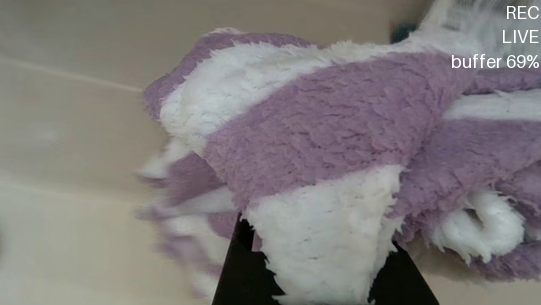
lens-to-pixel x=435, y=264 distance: 203 millimetres.
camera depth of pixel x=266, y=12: 207 millimetres.
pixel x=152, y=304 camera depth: 220 millimetres.
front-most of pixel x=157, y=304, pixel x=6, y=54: Pixel x=6, y=54.
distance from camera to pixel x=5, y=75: 183 millimetres.
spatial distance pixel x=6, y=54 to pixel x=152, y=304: 175 millimetres.
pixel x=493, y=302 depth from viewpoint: 196 millimetres.
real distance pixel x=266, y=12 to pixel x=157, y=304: 203 millimetres.
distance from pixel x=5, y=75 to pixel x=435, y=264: 273 millimetres.
